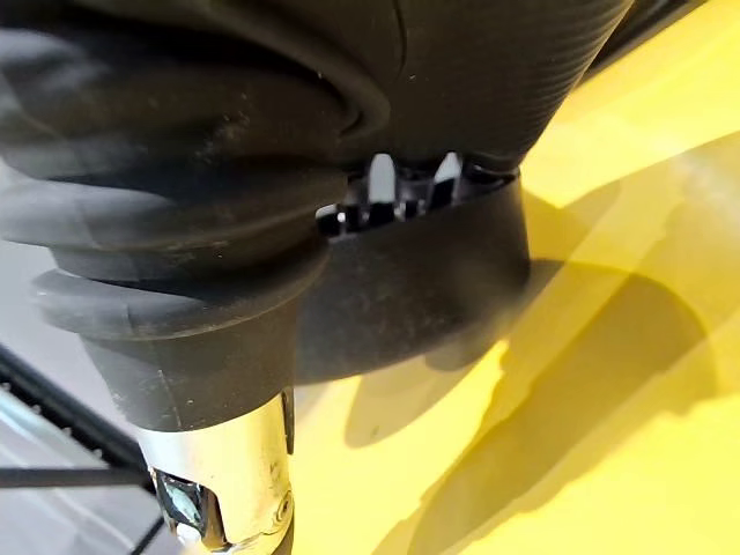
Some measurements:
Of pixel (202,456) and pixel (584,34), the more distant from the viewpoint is pixel (202,456).
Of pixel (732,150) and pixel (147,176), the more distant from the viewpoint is pixel (732,150).
